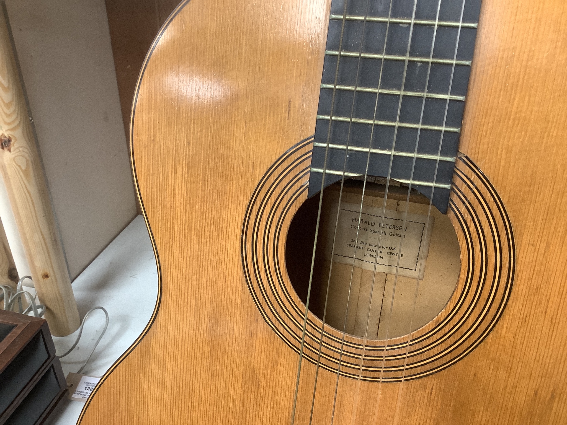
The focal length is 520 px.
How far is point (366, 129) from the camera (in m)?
0.21
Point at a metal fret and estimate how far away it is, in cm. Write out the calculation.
Position in the image: (389, 123)
Edges: (317, 116), (459, 130)
Apparent size = √((459 - 317)² + (130 - 116)²) = 143 px
Physical size ≈ 5.9 cm
Depth = focal length × physical size / apparent size = 520 × 5.9 / 143 = 21.5 cm
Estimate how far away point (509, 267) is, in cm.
21.7
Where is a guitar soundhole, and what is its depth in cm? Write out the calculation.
Position in the image: (373, 259)
Edges: (287, 237), (457, 281)
Apparent size = √((457 - 287)² + (281 - 237)²) = 176 px
Physical size ≈ 9.7 cm
Depth = focal length × physical size / apparent size = 520 × 9.7 / 176 = 28.7 cm
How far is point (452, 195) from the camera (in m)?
0.22
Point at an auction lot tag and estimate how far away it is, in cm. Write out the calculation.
Position in the image: (80, 386)
Edges: (68, 388), (100, 380)
Apparent size = √((100 - 68)² + (388 - 380)²) = 33 px
Physical size ≈ 2.1 cm
Depth = focal length × physical size / apparent size = 520 × 2.1 / 33 = 33.1 cm
